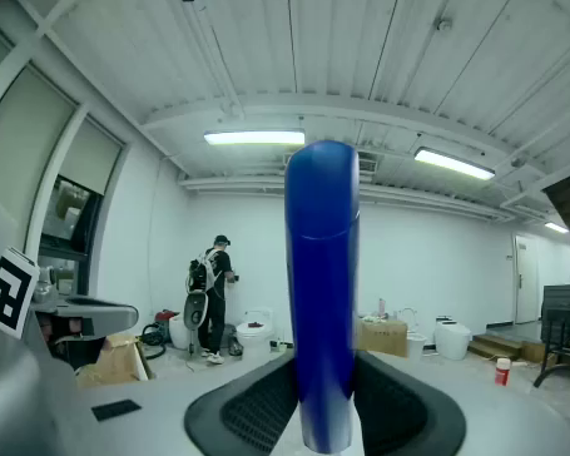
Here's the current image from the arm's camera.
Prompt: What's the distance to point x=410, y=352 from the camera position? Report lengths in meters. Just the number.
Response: 1.80

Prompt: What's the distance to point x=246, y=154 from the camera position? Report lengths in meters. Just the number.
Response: 2.94

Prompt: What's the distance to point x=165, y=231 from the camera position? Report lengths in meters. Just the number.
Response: 3.14

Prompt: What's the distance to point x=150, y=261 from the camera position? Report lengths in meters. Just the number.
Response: 2.75

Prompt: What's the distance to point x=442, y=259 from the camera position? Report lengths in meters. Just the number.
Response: 2.55

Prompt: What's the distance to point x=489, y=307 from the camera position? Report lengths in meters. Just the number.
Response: 2.09

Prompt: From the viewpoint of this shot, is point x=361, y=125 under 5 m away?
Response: yes

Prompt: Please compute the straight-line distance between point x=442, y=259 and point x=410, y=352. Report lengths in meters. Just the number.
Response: 1.78

